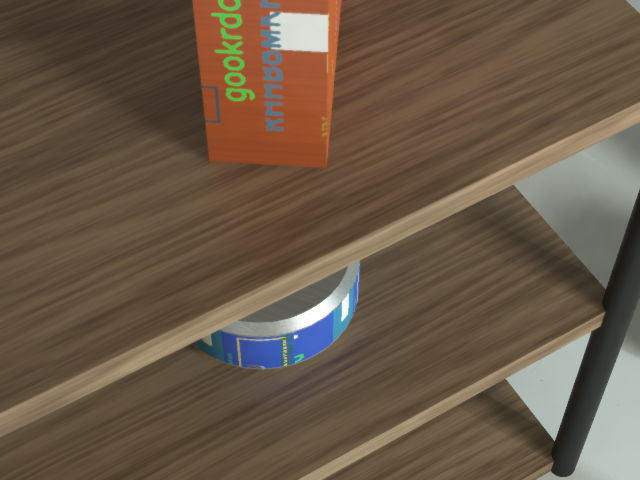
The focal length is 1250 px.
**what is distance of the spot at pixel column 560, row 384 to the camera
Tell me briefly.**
The depth is 721 mm.

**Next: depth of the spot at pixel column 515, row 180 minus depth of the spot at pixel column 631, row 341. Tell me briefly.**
-314 mm.

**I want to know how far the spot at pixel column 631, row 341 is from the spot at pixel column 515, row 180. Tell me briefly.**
It comes to 344 mm.

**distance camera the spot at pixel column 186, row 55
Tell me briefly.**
Roughly 444 mm from the viewpoint.

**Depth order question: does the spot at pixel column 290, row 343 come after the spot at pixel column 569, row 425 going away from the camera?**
No

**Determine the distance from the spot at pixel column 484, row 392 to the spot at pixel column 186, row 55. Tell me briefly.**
I'd say 331 mm.

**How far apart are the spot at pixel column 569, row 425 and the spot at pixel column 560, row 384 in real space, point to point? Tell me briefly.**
My estimate is 80 mm.

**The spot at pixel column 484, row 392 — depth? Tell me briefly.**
The depth is 704 mm.

